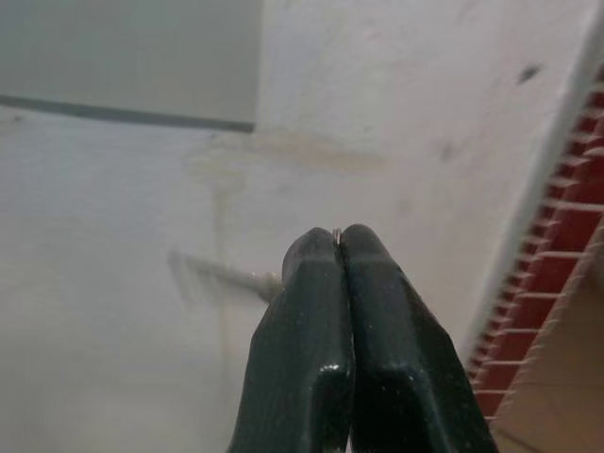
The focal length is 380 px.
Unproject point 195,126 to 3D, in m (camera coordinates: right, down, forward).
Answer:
(-0.086, -0.077, 0.311)

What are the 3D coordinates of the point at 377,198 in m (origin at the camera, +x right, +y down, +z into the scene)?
(0.067, -0.021, 0.336)

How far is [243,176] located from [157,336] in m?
0.22

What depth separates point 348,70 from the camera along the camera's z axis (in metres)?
0.29

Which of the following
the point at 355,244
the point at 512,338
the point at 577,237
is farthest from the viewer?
the point at 512,338

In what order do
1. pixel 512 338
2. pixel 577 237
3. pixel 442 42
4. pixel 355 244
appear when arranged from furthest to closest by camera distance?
1. pixel 512 338
2. pixel 577 237
3. pixel 442 42
4. pixel 355 244

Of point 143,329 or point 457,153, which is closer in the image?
point 457,153

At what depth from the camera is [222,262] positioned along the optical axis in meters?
0.37

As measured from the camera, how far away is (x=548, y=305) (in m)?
0.37

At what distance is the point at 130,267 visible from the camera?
38.0 cm

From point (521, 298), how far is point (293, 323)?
383mm

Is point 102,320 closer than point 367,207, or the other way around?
point 367,207

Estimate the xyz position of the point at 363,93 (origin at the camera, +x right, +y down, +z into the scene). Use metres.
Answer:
(0.048, -0.099, 0.294)

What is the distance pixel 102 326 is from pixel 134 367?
6.6cm

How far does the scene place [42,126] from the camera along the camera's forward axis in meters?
0.32

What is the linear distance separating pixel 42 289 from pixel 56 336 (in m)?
0.07

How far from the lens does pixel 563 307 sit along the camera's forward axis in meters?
0.37

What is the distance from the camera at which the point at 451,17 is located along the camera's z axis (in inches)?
10.52

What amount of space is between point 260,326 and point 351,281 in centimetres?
1.9

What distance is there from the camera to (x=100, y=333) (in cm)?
42.2

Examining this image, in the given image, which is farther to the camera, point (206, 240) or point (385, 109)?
point (206, 240)

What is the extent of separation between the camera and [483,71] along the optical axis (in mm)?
283

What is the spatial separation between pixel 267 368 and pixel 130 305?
39.1 cm
